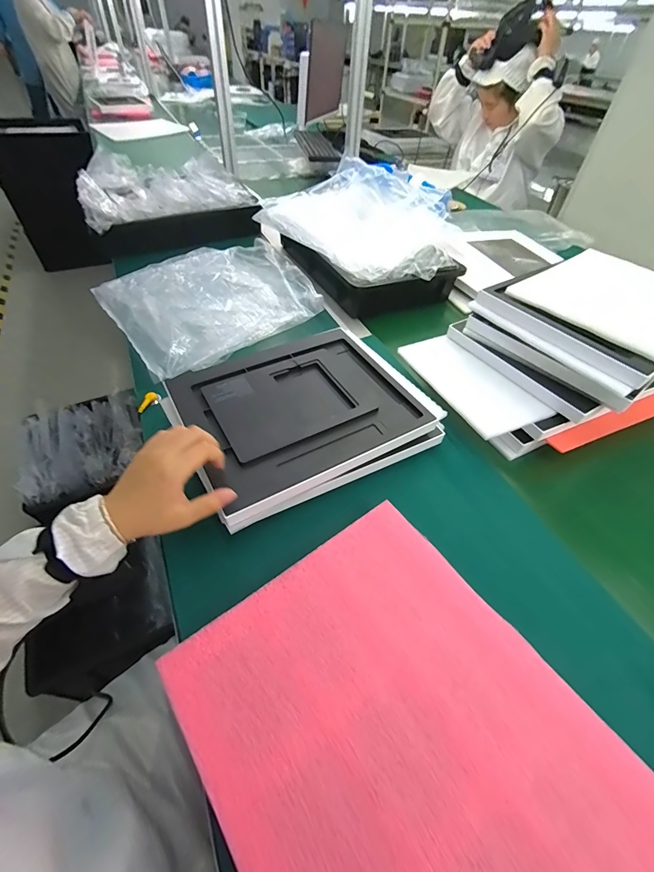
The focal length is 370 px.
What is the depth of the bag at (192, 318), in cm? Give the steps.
Endpoints: (125, 336), (298, 267)
Actual size ≈ 38.3 cm
Size in the image = √((298 − 125)² + (336 − 267)²) = 186 px
Distance from the camera = focal length × actual size / size in the image = 370 × 38.3 / 186 = 76.2 cm
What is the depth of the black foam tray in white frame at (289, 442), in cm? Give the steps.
Endpoints: (200, 480), (416, 387)
Actual size ≈ 33.7 cm
Size in the image = √((416 − 200)² + (480 − 387)²) = 235 px
Distance from the camera = focal length × actual size / size in the image = 370 × 33.7 / 235 = 53.1 cm
